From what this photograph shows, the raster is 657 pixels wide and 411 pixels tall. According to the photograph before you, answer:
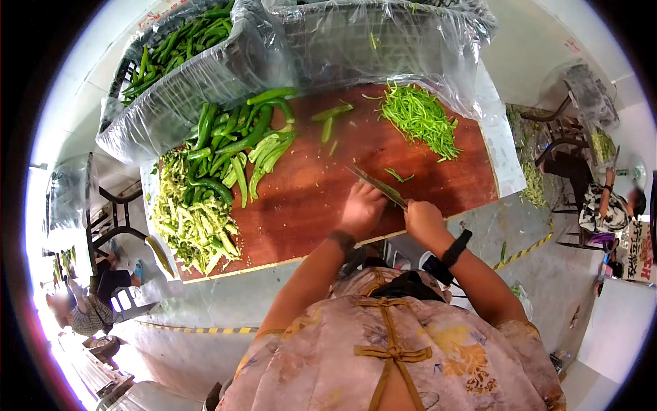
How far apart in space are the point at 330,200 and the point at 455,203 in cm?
32.7

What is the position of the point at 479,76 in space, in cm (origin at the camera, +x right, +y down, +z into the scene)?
(45.5, -48.9, 49.4)

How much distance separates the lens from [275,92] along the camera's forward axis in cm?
42.9

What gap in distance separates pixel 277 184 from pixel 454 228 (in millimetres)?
1203

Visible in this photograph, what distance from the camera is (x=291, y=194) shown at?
0.48 m

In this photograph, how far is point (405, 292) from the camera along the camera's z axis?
1.177 feet

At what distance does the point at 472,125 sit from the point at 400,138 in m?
0.25

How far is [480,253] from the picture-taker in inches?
54.84

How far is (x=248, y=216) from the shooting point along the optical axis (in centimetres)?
47.0

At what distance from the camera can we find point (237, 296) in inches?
46.16

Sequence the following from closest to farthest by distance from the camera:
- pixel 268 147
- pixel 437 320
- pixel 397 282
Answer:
1. pixel 437 320
2. pixel 397 282
3. pixel 268 147

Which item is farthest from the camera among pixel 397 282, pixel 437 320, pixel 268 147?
pixel 268 147

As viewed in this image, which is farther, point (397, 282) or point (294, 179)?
point (294, 179)

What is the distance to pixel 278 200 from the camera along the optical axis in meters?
0.48

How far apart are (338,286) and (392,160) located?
1.042 feet

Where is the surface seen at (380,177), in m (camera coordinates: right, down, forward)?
(0.079, -0.096, 0.493)

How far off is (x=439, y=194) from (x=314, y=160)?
32.2 centimetres

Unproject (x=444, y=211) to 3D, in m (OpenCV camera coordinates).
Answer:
(0.255, -0.017, 0.510)

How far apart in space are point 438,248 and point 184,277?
66.2cm

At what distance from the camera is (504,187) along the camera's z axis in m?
0.53

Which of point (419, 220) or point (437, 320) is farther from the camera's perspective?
point (419, 220)

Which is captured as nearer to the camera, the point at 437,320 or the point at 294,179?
the point at 437,320

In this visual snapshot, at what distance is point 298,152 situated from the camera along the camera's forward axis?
0.47 meters
